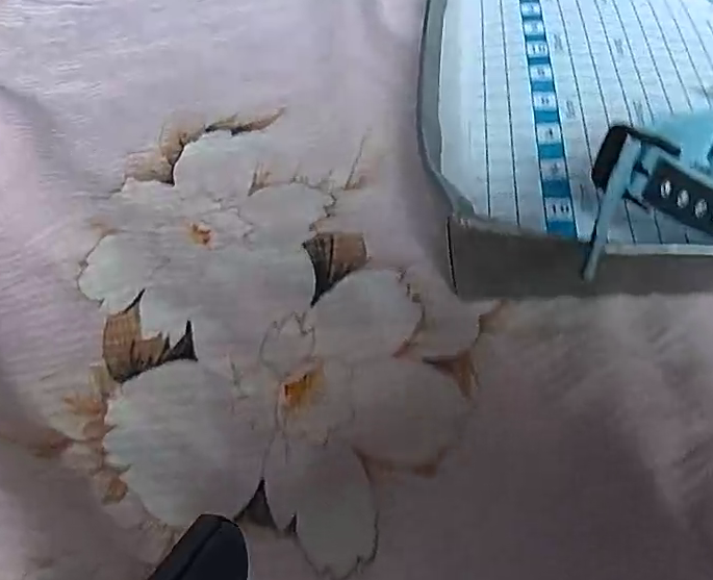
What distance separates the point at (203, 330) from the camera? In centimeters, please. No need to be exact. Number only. 19
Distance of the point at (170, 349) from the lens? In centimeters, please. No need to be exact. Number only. 18
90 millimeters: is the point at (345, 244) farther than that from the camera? yes
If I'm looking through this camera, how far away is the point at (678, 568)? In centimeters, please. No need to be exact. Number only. 12
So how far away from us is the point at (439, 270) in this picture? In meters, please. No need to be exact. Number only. 0.20
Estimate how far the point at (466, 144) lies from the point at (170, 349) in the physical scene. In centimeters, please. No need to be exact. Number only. 13
